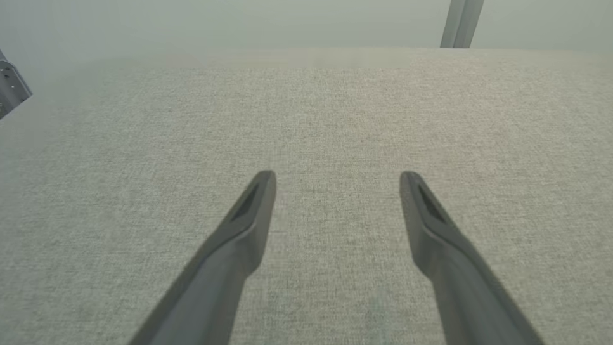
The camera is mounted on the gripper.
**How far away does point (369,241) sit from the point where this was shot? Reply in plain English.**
I'd say 16.9 centimetres.

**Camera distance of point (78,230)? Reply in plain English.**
Roughly 18.6 centimetres from the viewpoint.

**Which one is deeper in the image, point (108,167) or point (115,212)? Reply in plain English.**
Point (108,167) is further.

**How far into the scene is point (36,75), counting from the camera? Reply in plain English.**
That's 74.3 centimetres.

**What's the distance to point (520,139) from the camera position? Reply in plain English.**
Roughly 21.9 centimetres from the viewpoint.

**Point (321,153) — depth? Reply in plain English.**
Roughly 22.0 centimetres.

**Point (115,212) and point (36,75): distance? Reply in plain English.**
Estimated: 80.2 centimetres.

